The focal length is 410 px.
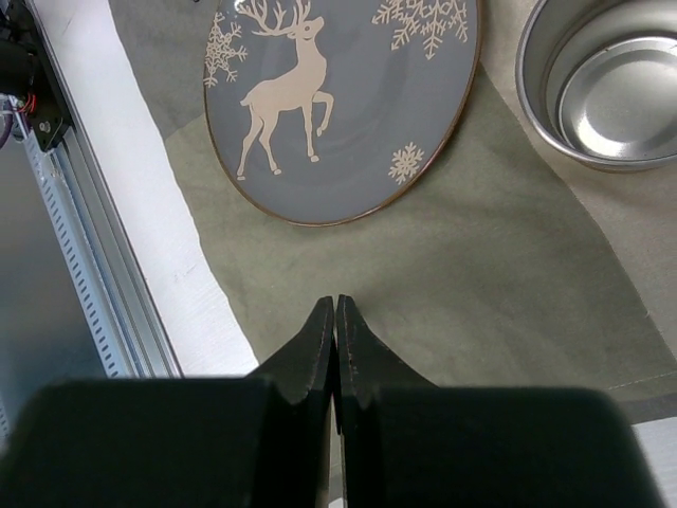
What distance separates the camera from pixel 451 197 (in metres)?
0.24

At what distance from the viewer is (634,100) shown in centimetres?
19.9

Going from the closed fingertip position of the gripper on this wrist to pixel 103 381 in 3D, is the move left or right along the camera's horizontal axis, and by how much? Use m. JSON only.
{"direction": "left", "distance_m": 0.019}

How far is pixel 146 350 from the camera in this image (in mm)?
437

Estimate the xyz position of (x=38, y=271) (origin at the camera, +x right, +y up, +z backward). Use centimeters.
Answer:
(-41.1, -1.7, -55.8)

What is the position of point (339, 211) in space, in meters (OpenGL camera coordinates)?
(0.000, 0.032, -0.274)

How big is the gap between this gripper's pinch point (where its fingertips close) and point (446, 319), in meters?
0.12

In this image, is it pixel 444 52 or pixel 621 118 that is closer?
pixel 621 118

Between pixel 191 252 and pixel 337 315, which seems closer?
pixel 337 315

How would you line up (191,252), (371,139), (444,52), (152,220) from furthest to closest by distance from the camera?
(152,220) > (191,252) > (371,139) > (444,52)

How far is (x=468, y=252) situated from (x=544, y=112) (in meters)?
0.09

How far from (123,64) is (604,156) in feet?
1.45

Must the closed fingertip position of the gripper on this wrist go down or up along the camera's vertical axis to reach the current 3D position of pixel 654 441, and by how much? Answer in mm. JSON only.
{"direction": "down", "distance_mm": 74}

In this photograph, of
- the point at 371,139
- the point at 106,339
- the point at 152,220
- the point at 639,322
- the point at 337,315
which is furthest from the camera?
the point at 106,339

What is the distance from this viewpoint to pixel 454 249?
0.24 metres

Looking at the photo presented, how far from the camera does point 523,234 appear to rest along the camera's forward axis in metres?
0.22

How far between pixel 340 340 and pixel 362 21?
9.38 inches

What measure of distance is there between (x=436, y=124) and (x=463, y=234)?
0.07 meters

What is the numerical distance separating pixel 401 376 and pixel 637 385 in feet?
0.62

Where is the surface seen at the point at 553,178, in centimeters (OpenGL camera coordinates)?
(11.2, 4.2, -21.3)

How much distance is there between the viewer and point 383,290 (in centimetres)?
27.4

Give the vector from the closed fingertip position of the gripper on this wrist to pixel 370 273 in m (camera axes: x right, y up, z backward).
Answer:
(0.022, 0.008, -0.127)

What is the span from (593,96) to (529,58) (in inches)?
3.03

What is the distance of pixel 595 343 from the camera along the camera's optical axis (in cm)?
21.2

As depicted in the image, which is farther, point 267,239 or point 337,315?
point 267,239

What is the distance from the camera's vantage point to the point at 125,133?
1.404 feet

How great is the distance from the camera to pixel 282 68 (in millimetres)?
300
